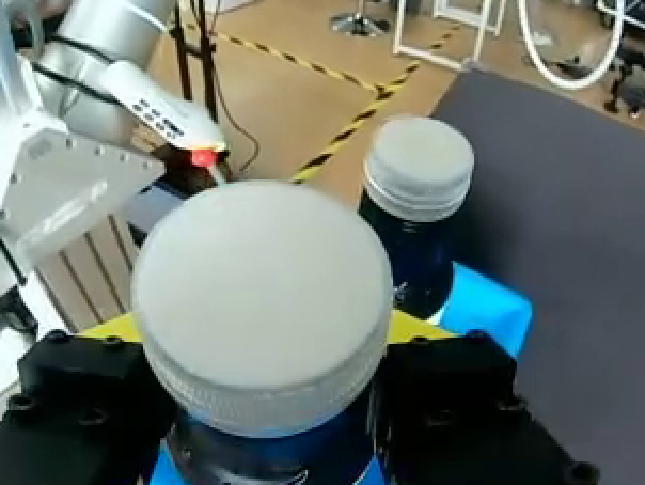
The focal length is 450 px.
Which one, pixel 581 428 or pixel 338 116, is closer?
pixel 581 428

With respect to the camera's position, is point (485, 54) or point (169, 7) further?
point (485, 54)

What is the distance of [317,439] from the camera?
0.296 feet

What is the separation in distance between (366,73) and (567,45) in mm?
1577

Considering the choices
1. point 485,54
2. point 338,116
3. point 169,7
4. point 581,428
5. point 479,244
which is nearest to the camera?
point 581,428

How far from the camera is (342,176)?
1606mm

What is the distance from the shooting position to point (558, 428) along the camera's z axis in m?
0.286

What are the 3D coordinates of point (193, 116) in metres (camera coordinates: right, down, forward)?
(-0.139, -0.133, 0.459)

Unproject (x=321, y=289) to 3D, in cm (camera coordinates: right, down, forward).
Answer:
(0.0, 0.8, 7.5)

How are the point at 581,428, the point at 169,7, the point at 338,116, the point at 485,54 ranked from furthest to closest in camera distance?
the point at 485,54 > the point at 338,116 > the point at 169,7 > the point at 581,428

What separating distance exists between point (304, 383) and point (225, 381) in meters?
0.012

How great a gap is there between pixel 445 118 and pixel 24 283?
0.510 m

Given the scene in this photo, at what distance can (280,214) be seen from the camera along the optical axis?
8.2cm

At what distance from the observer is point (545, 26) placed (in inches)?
105.79

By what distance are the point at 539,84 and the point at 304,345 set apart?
2.524 m

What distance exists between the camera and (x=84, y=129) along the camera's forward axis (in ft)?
1.385

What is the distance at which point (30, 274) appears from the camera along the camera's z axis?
39.5 cm

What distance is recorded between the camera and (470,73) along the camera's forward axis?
1.968ft

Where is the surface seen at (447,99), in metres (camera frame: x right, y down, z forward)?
(0.165, -0.180, 0.551)

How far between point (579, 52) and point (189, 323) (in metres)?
3.188

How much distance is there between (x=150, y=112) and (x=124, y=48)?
0.082m

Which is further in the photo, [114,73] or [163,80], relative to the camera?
[163,80]

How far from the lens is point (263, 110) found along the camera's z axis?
1.839 m
